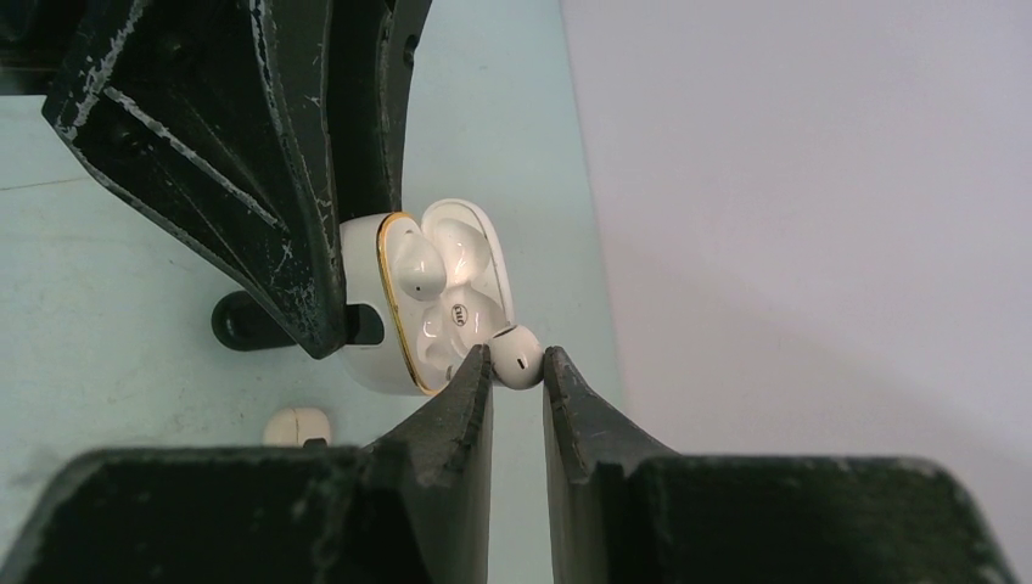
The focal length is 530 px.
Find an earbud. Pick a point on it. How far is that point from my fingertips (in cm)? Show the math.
Where the fingertips would meet: pixel (517, 356), depth ≈ 14.9 cm
Earbud: pixel (519, 351), depth ≈ 14.0 cm
Ahead = object depth - fingertip depth = 14.0 - 14.9 = -0.9 cm
Right of the fingertips ≈ 0.0 cm
Down from the fingertips ≈ -0.2 cm
Distance = √(ahead² + right² + down²) = √((-0.9)² + 0.0² + (-0.2)²) = 0.9 cm
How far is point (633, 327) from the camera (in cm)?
77.5
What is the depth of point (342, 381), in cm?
40.1
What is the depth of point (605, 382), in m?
0.76
